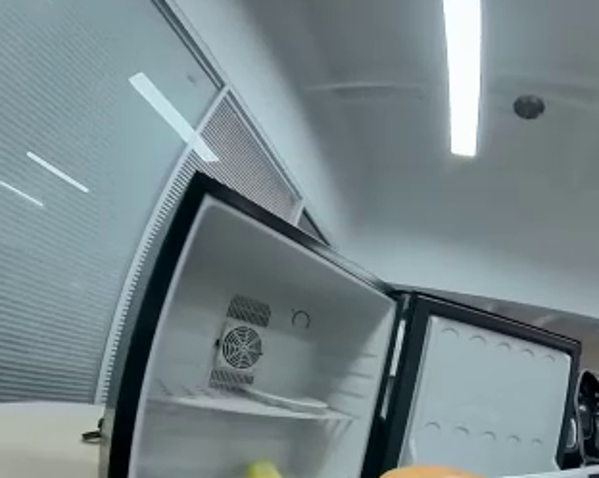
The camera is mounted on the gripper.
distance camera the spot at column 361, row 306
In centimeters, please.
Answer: Roughly 53.7 centimeters.
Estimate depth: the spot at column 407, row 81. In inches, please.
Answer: Depth: 82.1 inches.
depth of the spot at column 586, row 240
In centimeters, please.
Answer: That's 200.7 centimeters.
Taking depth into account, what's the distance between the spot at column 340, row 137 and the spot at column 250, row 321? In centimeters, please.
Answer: Around 253.8 centimeters.
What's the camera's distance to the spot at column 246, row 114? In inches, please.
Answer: 74.0 inches.
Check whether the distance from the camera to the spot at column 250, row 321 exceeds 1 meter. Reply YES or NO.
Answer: NO.
